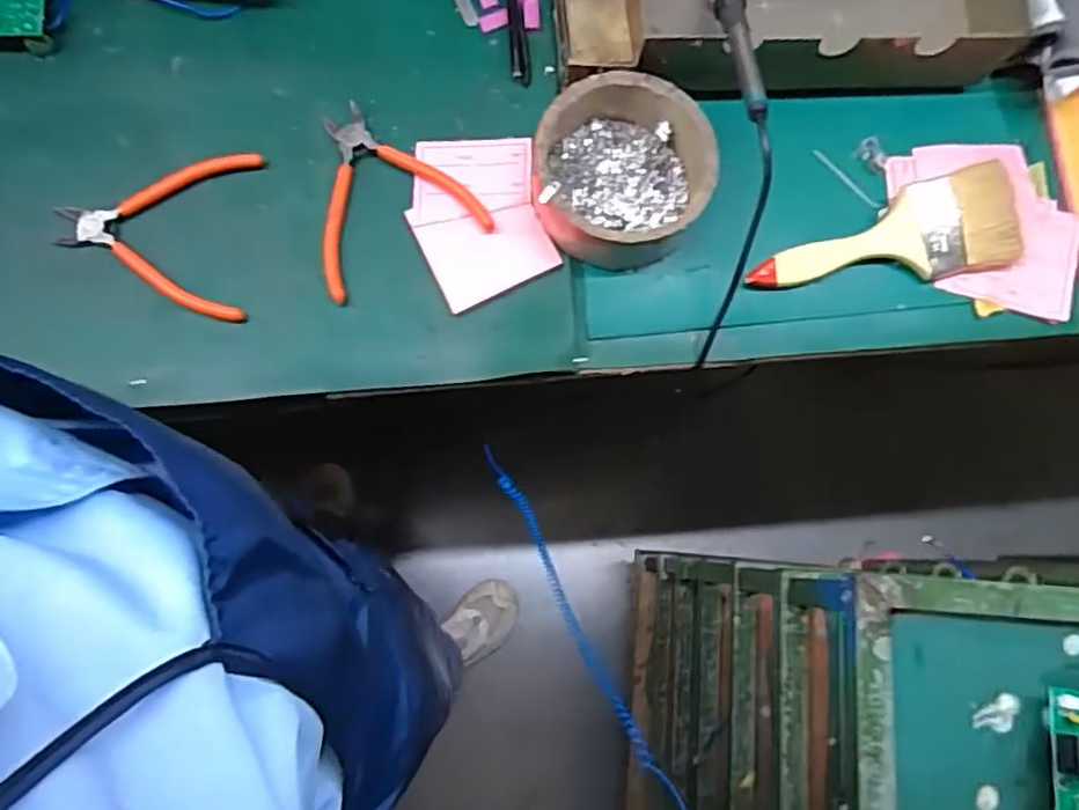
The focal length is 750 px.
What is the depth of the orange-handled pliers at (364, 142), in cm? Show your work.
Edges: (345, 124), (345, 303)
Physical size across the view ≈ 13.0 cm
Size in pixels = 303 - 124 = 179 px
Depth = focal length × physical size / size in pixels = 750 × 13.0 / 179 = 54.5 cm
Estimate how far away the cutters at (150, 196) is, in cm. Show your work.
Edges: (56, 243), (264, 159)
Physical size across the view ≈ 16.0 cm
Size in pixels = √((264 - 56)² + (243 - 159)²) = 224 px
Depth = focal length × physical size / size in pixels = 750 × 16.0 / 224 = 53.6 cm
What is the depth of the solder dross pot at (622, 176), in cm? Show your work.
Edges: (625, 70), (625, 270)
Physical size across the view ≈ 14.1 cm
Size in pixels = 270 - 70 = 200 px
Depth = focal length × physical size / size in pixels = 750 × 14.1 / 200 = 52.9 cm
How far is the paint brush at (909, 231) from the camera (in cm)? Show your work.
Edges: (745, 275), (1020, 222)
Physical size across the view ≈ 20.4 cm
Size in pixels = √((1020 - 745)² + (275 - 222)²) = 280 px
Depth = focal length × physical size / size in pixels = 750 × 20.4 / 280 = 54.6 cm
